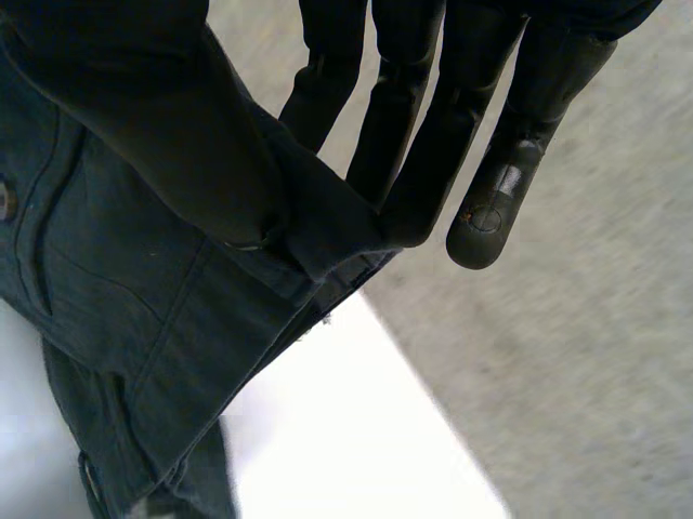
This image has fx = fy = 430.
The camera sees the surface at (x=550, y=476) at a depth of sixty-five centimetres.
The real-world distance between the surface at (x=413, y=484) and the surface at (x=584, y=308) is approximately thirty-four centimetres.
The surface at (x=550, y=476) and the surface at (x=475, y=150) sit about fifty-two centimetres from each other.
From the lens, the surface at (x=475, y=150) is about sixty-six centimetres away.
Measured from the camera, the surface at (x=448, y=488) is sixty centimetres away.
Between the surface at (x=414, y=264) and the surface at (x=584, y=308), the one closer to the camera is the surface at (x=584, y=308).
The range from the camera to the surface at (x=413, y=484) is fifty-five centimetres.
